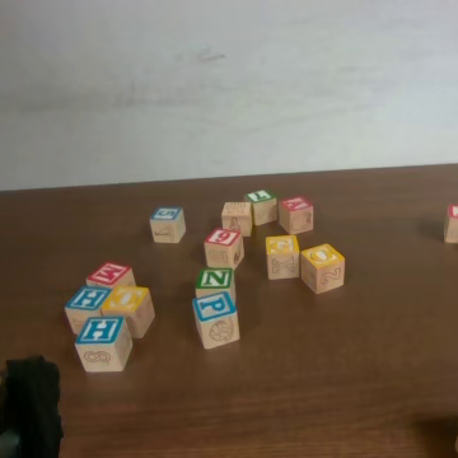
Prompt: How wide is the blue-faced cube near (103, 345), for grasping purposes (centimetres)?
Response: 4.1cm

